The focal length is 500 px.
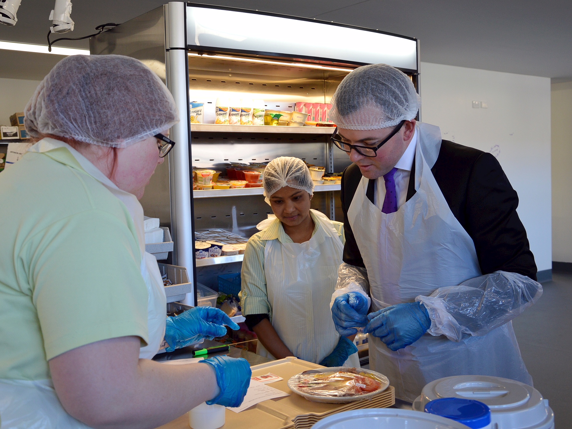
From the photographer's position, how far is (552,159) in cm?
831

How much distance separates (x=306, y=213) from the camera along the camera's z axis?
2.68 metres

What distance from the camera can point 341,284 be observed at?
2136 millimetres

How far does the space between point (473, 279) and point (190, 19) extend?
1756 mm

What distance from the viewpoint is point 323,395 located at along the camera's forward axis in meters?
1.36

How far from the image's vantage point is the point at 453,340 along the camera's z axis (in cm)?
168

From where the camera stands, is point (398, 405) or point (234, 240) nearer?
point (398, 405)

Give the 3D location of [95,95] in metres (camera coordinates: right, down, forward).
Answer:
(-0.36, -0.22, 0.94)

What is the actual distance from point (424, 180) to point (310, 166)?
6.15 feet

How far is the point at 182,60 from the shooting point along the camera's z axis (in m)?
2.41

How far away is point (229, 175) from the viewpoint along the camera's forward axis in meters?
3.33

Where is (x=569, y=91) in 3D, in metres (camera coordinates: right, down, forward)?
(4.56, -1.97, 7.99)

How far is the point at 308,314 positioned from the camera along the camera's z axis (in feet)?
8.27

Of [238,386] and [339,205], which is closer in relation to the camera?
[238,386]

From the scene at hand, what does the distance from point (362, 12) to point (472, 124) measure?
320 cm

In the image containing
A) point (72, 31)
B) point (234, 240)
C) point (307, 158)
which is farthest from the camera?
point (72, 31)

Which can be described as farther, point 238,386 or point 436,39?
point 436,39

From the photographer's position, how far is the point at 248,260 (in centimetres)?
261

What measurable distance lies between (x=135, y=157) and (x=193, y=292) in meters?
1.65

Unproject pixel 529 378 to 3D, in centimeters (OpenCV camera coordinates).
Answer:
(89, 60, 182)

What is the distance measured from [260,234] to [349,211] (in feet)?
2.44

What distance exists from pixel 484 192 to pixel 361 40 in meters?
1.69

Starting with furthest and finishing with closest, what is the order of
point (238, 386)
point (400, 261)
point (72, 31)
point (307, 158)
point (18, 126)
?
point (18, 126) → point (72, 31) → point (307, 158) → point (400, 261) → point (238, 386)
